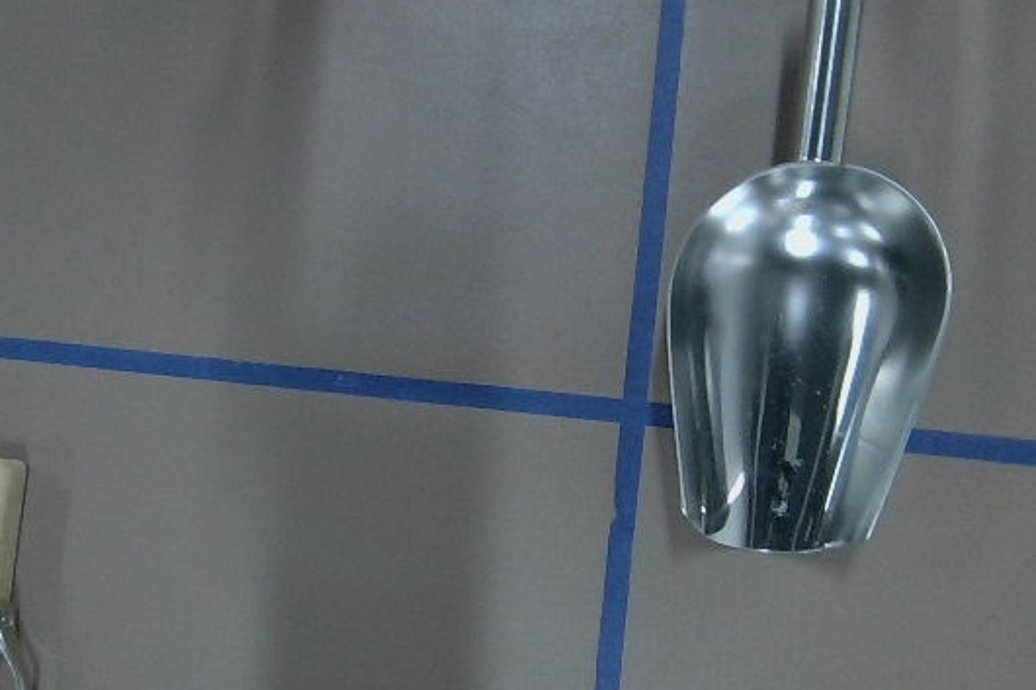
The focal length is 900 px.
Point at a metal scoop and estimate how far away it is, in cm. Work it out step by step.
Pixel: (808, 309)
Edge pixels: (713, 205), (948, 272)
Span in pixels = √((948 − 713)² + (272 − 205)²) = 244 px
Real span ≈ 8.3 cm
Distance from the camera = focal length × real span ÷ span in pixels = 900 × 8.3 ÷ 244 = 30.6 cm
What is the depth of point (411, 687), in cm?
37.6
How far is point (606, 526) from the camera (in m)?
0.369
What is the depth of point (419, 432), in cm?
38.2
